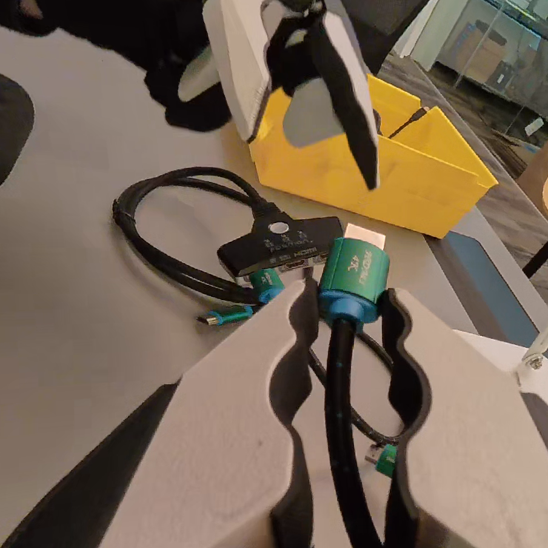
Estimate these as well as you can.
real distance the grey table @ (x=17, y=325) to the black switch @ (x=282, y=243)	21.2 cm
the black switch @ (x=282, y=243) depth	44.5 cm
the spot at pixel (x=320, y=254) compared to the grey table @ (x=17, y=325), nearer	The grey table @ (x=17, y=325)
point-to-point distance the spot at pixel (x=68, y=82)–the green HDMI plug @ (x=354, y=272)	52.1 cm
the green HDMI plug @ (x=354, y=272) depth from viewpoint	14.3 cm
the spot at pixel (x=467, y=307) observed depth	54.6 cm
the spot at pixel (x=119, y=49) camera depth	31.9 cm
which nearer the spot at pixel (x=171, y=220) vs the spot at pixel (x=147, y=359)	The spot at pixel (x=147, y=359)
